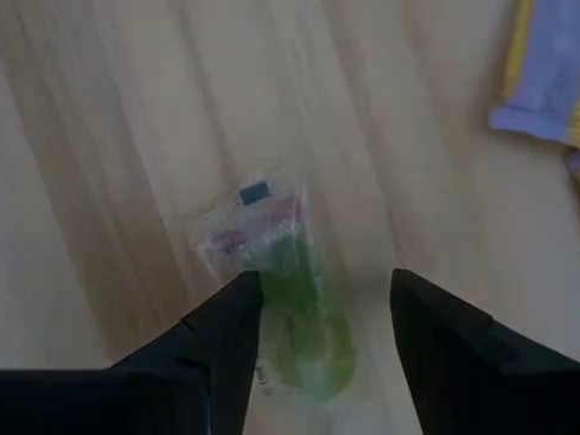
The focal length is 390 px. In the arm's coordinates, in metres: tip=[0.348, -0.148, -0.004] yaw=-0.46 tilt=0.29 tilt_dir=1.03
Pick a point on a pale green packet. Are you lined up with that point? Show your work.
Pale green packet: pixel (276, 278)
Going straight down, the gripper lands at: (316, 283)
Offset right in the image ≈ -0.012 m
Offset up in the image ≈ 0.002 m
Image right, in the arm's axes = (cos(yaw), sin(yaw)) = (cos(-0.46), sin(-0.46)) = (0.896, -0.444)
Image up, in the arm's axes = (-sin(yaw), cos(yaw)) = (0.444, 0.896)
Move = offset right · image right + offset up · image up = -0.012 · (0.896, -0.444) + 0.002 · (0.444, 0.896) = (-0.010, 0.007) m
Goal = tip + move = (0.348, -0.148) + (-0.010, 0.007) = (0.338, -0.141) m
Length of the move = √((-0.010)² + 0.007²) = 0.012 m
Lined up (within 0.02 m)? 0.012 < 0.02, so yes
